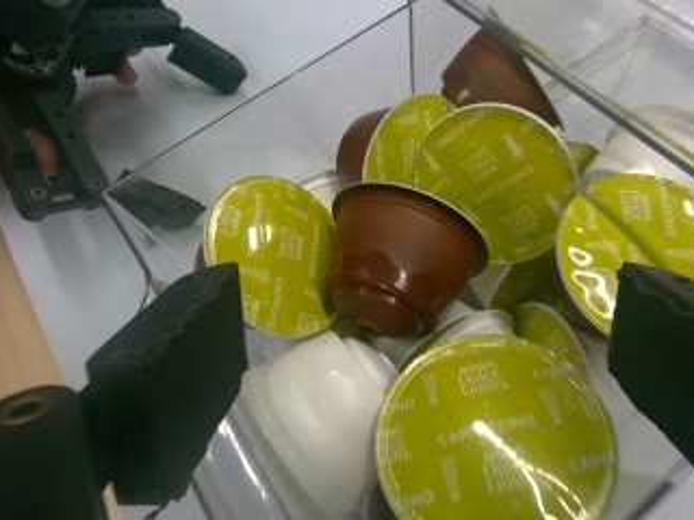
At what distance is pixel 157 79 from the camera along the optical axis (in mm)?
310

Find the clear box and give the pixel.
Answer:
(686,139)

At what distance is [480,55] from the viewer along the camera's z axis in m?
0.162

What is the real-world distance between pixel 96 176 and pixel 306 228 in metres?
0.114

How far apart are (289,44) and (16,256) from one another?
0.660ft

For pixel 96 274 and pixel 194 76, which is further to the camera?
pixel 194 76

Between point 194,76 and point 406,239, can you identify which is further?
point 194,76

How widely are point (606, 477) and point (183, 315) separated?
88 millimetres

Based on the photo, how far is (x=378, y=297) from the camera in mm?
129

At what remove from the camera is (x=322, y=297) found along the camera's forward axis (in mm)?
152

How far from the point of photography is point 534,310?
0.501ft

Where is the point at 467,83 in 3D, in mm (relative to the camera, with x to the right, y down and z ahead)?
(44, -64, 167)

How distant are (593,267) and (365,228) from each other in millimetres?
63

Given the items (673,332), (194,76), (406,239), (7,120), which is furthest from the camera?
(194,76)

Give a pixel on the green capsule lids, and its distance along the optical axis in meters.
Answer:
(495, 440), 0.101 meters

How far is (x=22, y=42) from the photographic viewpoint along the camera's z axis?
0.658 feet

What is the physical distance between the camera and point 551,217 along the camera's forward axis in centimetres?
14.0

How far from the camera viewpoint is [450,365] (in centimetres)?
11.7

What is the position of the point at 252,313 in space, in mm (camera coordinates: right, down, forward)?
(-26, 15, 136)
